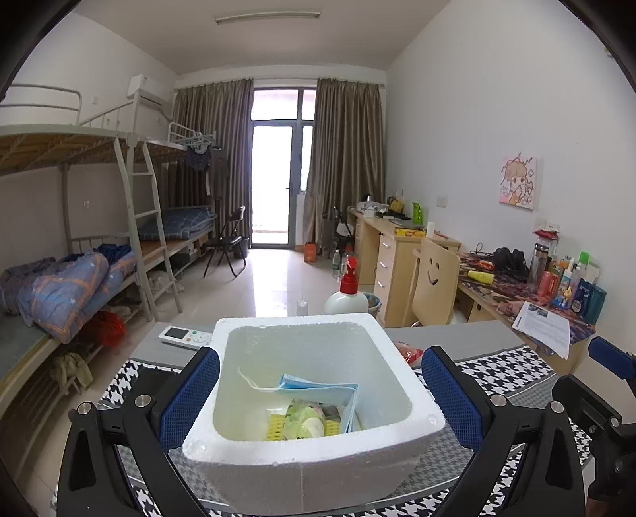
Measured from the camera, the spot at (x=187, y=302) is 2.05 meters away.
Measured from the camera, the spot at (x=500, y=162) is 1.11 meters away.
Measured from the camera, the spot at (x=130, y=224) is 1.27 meters away.
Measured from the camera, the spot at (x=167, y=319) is 1.74 meters away.
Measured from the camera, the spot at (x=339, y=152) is 3.24 meters away.
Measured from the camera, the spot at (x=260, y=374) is 0.27 meters away.
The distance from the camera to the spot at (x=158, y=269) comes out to 2.07 meters.
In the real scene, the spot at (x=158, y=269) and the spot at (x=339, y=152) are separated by 2.83 meters, point to point.
